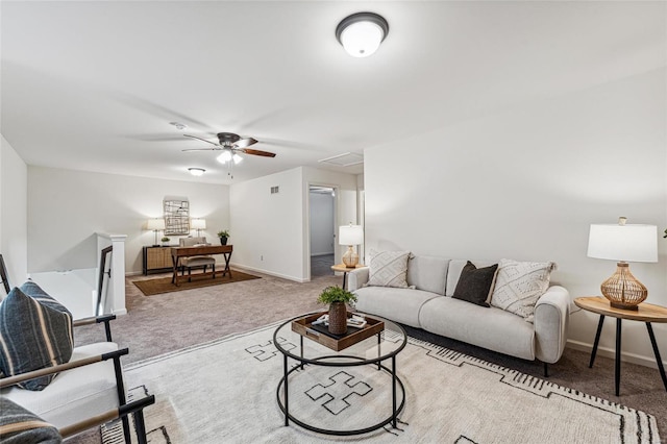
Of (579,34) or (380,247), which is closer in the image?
(579,34)

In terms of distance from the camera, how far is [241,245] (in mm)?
7781

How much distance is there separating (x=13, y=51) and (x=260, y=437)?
292 centimetres

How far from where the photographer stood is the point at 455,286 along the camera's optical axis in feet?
9.95

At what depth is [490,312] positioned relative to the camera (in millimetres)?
2475

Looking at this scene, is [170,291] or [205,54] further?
[170,291]

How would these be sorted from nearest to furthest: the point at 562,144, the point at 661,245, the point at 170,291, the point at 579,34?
the point at 579,34 → the point at 661,245 → the point at 562,144 → the point at 170,291

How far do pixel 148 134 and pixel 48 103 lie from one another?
103 centimetres

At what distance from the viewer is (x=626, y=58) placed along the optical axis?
7.04ft

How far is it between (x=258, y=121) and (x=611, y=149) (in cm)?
339

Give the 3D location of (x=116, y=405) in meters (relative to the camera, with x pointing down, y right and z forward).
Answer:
(0.94, -1.11, 1.48)

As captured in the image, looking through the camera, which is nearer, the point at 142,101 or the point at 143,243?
the point at 142,101

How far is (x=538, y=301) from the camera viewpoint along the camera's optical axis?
7.27 ft

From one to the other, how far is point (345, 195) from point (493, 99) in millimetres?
4282

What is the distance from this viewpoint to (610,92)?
2508 mm

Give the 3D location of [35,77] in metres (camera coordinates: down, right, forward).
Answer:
(-1.13, -2.33, 2.26)

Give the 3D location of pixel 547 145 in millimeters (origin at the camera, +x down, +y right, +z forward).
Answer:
(-752, 2104, 2844)

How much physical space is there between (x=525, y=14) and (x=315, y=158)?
379cm

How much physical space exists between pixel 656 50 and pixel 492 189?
1538 mm

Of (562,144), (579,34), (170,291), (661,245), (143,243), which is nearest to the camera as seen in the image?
(579,34)

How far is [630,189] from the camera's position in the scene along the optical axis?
2428 mm

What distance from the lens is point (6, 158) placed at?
3932 mm

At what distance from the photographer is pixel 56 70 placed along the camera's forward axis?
7.12 ft
